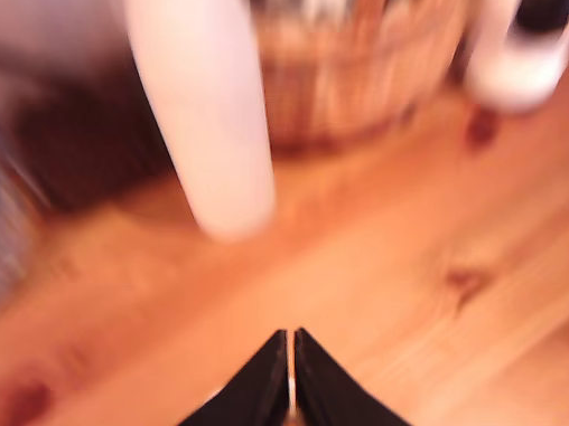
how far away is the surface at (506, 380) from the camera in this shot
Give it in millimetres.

~327 millimetres

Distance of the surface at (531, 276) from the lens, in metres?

~0.365 metres

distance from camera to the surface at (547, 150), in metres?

~0.424 metres

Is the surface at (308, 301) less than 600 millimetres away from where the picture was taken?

yes

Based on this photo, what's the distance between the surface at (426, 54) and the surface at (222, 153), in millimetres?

~167 millimetres

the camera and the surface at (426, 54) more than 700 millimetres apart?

no

